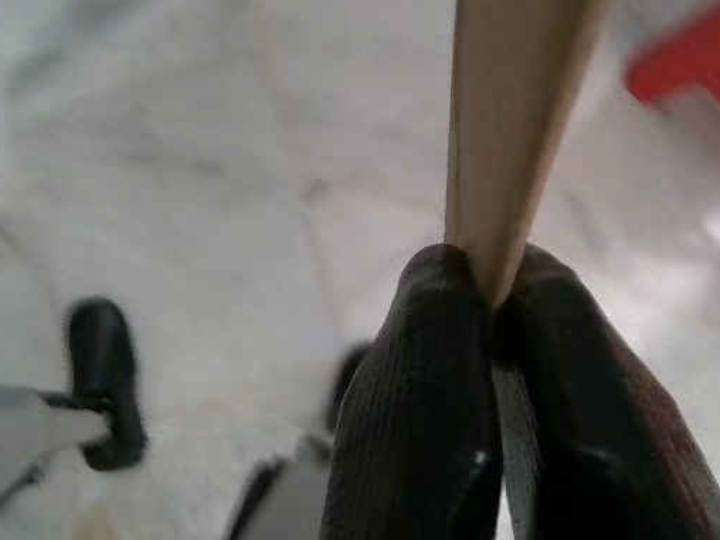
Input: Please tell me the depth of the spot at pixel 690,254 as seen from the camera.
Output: Approx. 65.6 cm.
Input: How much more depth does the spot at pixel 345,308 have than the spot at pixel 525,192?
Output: Approx. 60.8 cm.
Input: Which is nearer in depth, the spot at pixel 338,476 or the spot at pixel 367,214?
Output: The spot at pixel 338,476.
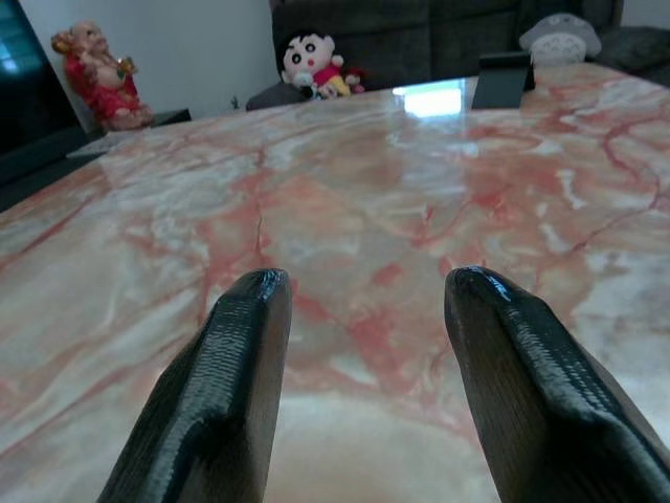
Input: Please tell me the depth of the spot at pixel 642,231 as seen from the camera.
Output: Approx. 28.7 cm.
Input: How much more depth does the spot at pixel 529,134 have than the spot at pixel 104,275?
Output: Approx. 10.7 cm.
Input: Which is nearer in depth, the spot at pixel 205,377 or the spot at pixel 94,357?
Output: The spot at pixel 205,377.
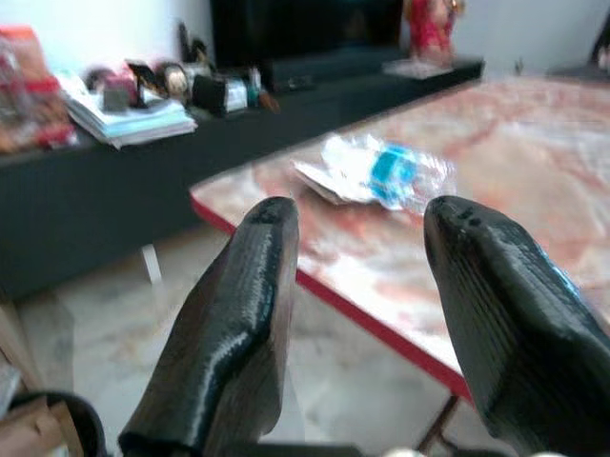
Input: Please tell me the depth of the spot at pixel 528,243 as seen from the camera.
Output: Approx. 6.8 cm.
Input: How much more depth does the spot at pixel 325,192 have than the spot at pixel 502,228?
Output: Approx. 29.3 cm.
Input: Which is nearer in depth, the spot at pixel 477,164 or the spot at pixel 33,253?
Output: The spot at pixel 477,164.
